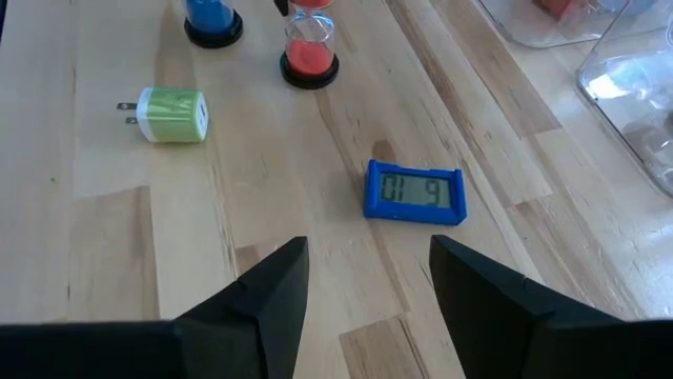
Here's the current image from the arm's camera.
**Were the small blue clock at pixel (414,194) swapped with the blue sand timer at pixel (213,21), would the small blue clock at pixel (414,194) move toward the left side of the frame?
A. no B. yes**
B. yes

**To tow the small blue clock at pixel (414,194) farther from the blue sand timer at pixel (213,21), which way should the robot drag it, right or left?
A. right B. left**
A. right

